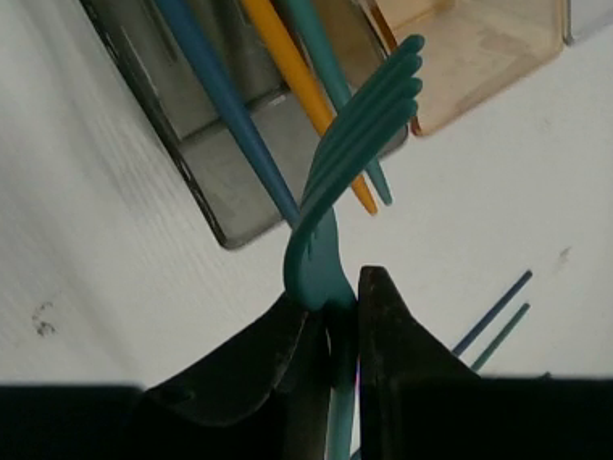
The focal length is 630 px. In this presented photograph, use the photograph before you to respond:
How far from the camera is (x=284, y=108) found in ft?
0.90

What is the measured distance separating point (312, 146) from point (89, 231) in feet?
0.33

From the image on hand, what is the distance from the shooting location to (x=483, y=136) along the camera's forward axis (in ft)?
1.14

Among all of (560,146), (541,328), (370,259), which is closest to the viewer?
(370,259)

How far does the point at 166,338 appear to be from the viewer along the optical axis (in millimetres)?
307

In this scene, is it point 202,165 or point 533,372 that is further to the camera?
point 533,372

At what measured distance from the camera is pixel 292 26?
0.21m

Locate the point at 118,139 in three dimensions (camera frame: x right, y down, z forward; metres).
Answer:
(-0.071, -0.035, 0.246)

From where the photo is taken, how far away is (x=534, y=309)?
47.5cm

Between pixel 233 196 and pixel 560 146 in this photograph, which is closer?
pixel 233 196

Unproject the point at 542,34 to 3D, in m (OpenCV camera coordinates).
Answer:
(0.097, -0.080, 0.247)

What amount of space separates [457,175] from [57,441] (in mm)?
335

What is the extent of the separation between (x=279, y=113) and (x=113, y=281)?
0.328 ft

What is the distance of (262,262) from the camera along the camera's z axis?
31.3cm

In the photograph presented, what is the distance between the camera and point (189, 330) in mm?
311

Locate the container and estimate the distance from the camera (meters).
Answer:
(220, 213), 0.211 meters

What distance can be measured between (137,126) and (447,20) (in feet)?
0.48

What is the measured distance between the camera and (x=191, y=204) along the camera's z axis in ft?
0.90

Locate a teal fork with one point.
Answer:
(354, 138)
